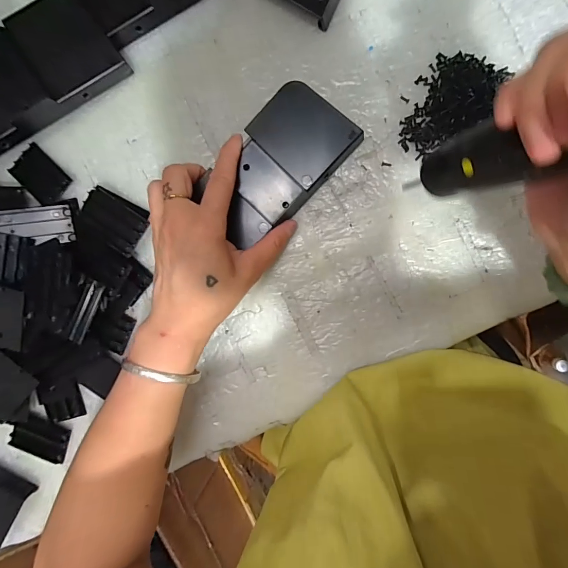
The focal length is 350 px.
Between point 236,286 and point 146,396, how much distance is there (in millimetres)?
97

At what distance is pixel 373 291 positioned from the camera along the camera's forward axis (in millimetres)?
292

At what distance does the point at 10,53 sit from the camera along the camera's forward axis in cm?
28.5

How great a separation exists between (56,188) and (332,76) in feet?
0.85

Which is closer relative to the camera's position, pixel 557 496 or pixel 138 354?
pixel 557 496

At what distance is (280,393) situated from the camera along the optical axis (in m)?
0.32

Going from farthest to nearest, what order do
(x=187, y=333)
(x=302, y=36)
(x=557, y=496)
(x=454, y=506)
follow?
(x=302, y=36) → (x=187, y=333) → (x=454, y=506) → (x=557, y=496)

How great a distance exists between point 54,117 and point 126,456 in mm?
284

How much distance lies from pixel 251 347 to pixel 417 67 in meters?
0.27

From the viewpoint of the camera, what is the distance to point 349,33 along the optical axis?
277 millimetres

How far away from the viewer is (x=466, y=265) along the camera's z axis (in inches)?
10.92

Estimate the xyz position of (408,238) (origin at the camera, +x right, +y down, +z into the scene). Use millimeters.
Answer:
(106, -39, 284)

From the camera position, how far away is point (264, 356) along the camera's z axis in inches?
12.41

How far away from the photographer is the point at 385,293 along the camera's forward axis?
0.29 meters

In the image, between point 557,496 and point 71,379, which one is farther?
point 71,379

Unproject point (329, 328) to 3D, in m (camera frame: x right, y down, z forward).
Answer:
(0.041, 0.038, 0.304)

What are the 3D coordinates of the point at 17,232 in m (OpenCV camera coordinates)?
(-0.221, -0.044, 0.309)

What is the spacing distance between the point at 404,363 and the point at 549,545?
0.16 meters

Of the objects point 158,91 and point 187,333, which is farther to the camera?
point 158,91

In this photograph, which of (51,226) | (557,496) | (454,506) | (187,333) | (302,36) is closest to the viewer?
(557,496)

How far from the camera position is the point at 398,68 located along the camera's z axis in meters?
0.27

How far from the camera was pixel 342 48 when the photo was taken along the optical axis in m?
0.28

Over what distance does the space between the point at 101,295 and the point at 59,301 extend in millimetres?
29
